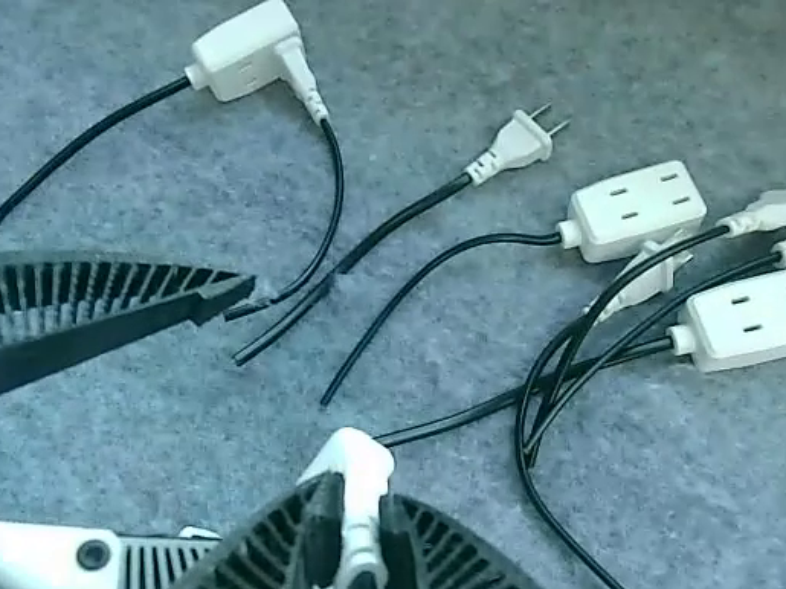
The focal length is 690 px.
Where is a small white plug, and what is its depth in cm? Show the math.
Location: (521, 144)
Opposite edges: (499, 132), (533, 162)
Apparent size = sqrt((533 - 499)**2 + (162 - 132)**2) = 45 px
Actual size ~ 2.0 cm
Distance from the camera = focal length * actual size / apparent size = 690 * 2.0 / 45 = 30.7 cm
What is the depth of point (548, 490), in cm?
26.3
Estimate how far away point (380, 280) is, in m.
0.296
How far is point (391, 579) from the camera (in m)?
0.116
